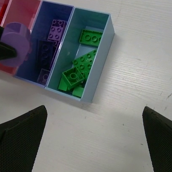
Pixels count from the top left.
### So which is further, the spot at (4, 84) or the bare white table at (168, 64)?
The spot at (4, 84)

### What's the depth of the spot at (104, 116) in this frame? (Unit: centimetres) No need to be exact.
About 35 centimetres

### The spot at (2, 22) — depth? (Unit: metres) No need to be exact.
About 0.37 metres

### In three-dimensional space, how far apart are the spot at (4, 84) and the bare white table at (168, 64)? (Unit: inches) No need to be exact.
About 15 inches

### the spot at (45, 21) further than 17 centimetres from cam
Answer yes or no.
Yes

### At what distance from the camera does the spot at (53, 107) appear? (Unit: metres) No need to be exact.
About 0.38 metres

